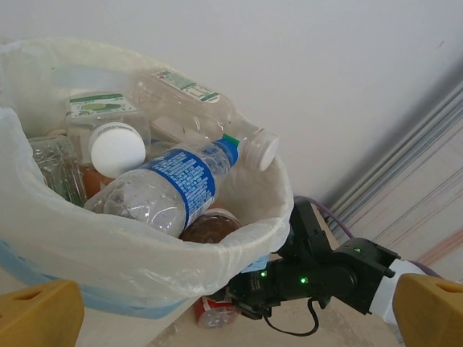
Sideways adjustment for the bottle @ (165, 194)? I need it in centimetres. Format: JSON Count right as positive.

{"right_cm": -5}

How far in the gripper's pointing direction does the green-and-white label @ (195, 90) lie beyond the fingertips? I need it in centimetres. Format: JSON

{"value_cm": 26}

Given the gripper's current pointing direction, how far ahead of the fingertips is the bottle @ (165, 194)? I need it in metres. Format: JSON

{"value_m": 0.11}

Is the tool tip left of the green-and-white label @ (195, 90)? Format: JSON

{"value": false}

